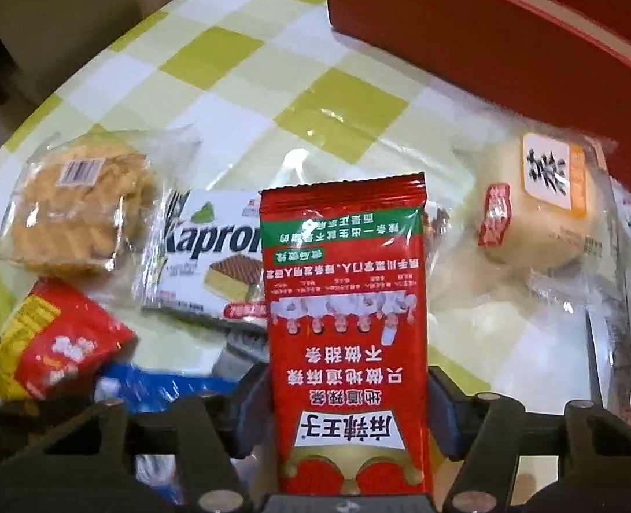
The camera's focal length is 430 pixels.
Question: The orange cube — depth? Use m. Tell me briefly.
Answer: There isn't an orange cube in this view.

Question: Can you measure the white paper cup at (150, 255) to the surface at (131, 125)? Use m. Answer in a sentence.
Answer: I'd need a view that shows the white paper cup, and this one doesn't.

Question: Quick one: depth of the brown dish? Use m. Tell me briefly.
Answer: I don't see a brown dish.

Question: Need depth of the checked table at (239, 63) from the camera. Use m. Tell me briefly.
Answer: About 0.255 metres.

Question: is there a long red snack packet here
(Y/N)
Answer: Y.

Question: What distance is the surface at (82, 157) from the camera at? Use m. Tell me briefly.
Answer: Around 0.201 metres.

